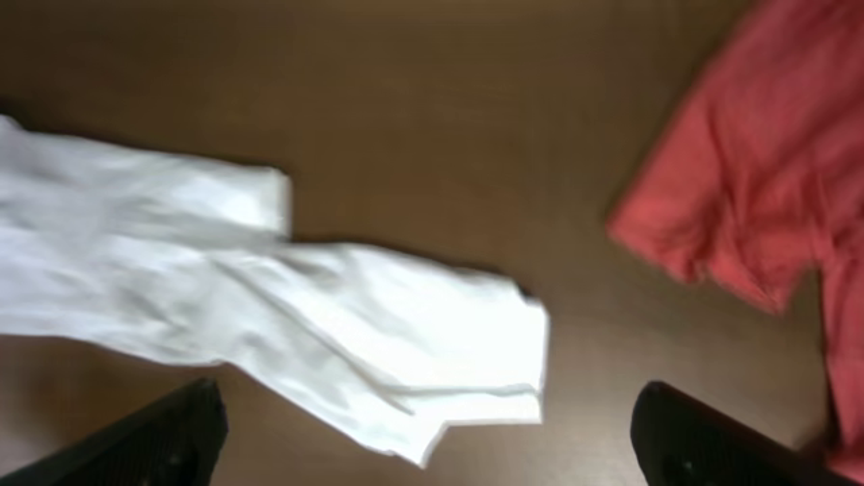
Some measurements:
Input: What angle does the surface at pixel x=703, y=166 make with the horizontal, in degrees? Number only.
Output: 2
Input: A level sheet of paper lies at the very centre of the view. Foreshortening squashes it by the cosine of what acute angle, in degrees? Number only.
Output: 4
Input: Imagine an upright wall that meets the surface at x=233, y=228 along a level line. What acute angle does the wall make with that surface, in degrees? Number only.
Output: 86
